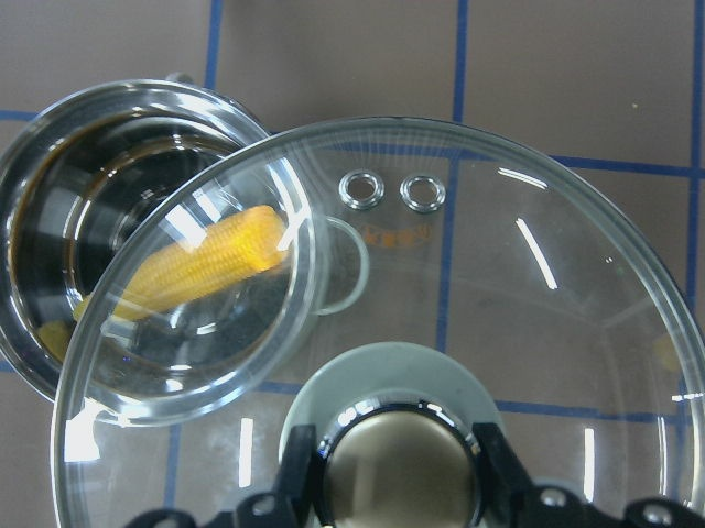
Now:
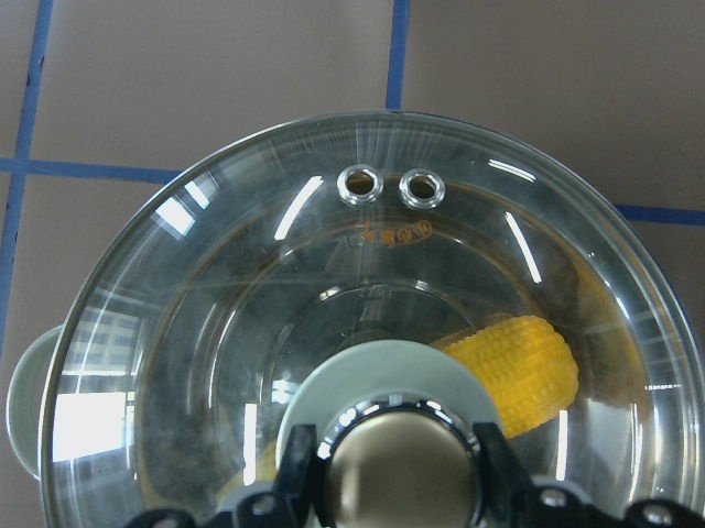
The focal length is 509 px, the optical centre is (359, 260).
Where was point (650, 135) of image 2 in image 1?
[388, 92]
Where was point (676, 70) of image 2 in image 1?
[409, 46]
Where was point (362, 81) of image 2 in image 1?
[191, 53]
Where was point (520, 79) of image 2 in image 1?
[300, 52]
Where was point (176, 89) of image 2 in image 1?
[62, 57]
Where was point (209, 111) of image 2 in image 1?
[85, 73]
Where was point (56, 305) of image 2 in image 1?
out of view
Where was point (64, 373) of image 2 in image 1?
out of view
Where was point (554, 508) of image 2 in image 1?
on the gripper
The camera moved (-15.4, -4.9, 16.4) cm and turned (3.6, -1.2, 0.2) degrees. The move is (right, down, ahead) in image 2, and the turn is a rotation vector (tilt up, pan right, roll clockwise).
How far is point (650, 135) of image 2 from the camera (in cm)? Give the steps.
Same point in image 1: (388, 92)
Lens distortion: small
Without the rotation = (388, 92) rotated by (-3.6, 1.2, -0.2) degrees = (398, 126)
Shift in x = 398 - 650 = -252 px
Pixels from centre = 398 - 359 = 39 px
Depth = (focal length × move right - pixels from centre × move ahead) / shift = (509 × (-15.4) - 39 × 16.4) / (-252) = (-7838.6 - 639.6) / (-252) = -8478.2 / (-252) = 33.6 cm
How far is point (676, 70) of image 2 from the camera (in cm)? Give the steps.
Same point in image 1: (409, 46)
Lens distortion: small
Without the rotation = (409, 46) rotated by (-3.6, 1.2, -0.2) degrees = (418, 82)
Shift in x = 418 - 676 = -258 px
Pixels from centre = 418 - 359 = 59 px
Depth = (focal length × move right - pixels from centre × move ahead) / shift = (509 × (-15.4) - 59 × 16.4) / (-258) = (-7838.6 - 967.6) / (-258) = -8806.2 / (-258) = 34.1 cm
